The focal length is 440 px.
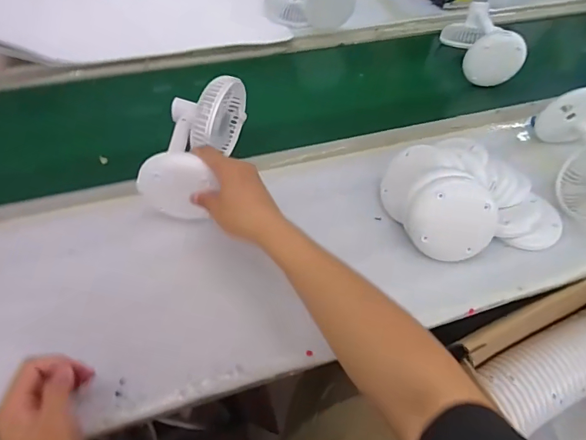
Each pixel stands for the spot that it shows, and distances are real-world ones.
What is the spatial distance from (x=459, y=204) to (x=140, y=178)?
39.2 cm

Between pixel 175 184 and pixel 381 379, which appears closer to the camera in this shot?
pixel 381 379

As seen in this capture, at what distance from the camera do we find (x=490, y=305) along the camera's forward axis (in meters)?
0.545

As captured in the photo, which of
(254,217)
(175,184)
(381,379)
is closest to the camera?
(381,379)

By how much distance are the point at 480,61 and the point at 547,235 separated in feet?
1.248

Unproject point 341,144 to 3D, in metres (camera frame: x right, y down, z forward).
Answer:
(0.078, -0.120, 0.703)

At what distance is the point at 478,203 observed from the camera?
0.552 m

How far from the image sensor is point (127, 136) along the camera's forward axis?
0.796 m

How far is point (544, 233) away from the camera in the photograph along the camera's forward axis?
1.998ft

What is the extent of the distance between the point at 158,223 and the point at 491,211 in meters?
0.422

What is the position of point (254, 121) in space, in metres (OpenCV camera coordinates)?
(-0.071, -0.181, 0.810)

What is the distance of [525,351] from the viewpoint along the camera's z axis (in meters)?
0.690

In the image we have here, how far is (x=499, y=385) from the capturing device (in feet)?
2.118

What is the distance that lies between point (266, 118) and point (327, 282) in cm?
48.2

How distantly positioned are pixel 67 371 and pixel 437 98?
858 millimetres

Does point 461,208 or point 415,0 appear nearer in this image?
point 461,208

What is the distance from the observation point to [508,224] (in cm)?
60.3

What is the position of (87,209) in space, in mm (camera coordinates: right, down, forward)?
(-249, -13, 535)

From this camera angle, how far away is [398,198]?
60.5cm

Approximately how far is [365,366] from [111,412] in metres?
0.261

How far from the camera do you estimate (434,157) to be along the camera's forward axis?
0.586m

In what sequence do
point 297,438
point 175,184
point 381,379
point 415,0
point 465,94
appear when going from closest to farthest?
point 381,379, point 175,184, point 297,438, point 465,94, point 415,0

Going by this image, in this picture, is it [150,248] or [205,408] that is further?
[205,408]
